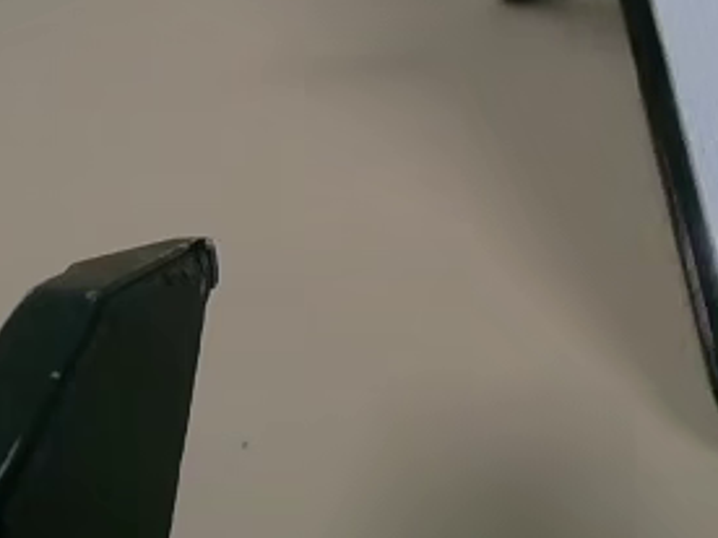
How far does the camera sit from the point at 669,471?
0.526ft

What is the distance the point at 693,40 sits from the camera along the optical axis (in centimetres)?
16.6

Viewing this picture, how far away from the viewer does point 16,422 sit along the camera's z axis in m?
0.068

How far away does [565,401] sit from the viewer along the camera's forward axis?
17.5cm

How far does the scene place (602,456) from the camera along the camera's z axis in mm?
165

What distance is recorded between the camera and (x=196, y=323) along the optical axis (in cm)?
10.3

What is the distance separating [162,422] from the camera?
0.089 meters
